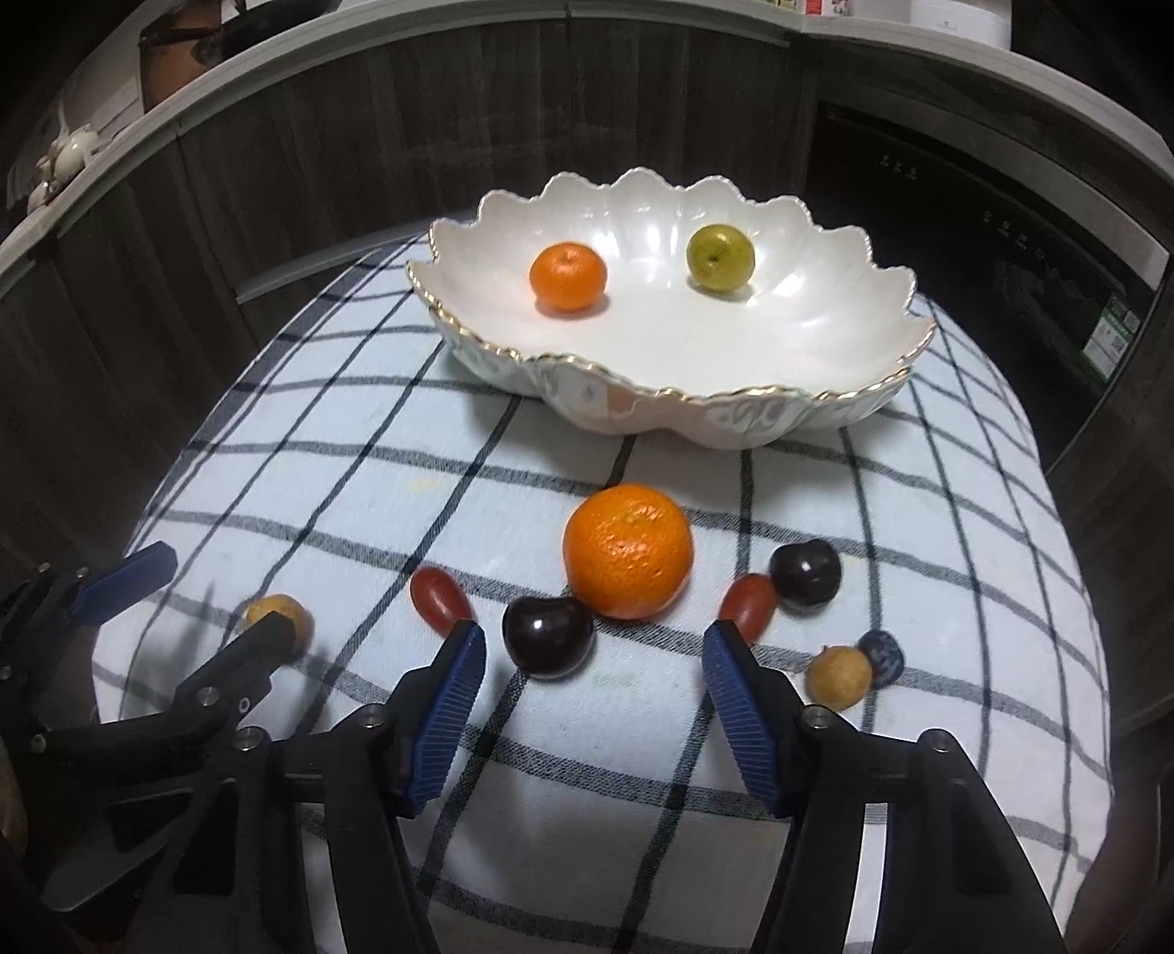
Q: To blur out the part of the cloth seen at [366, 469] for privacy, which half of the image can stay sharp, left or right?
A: right
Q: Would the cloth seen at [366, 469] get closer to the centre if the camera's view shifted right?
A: no
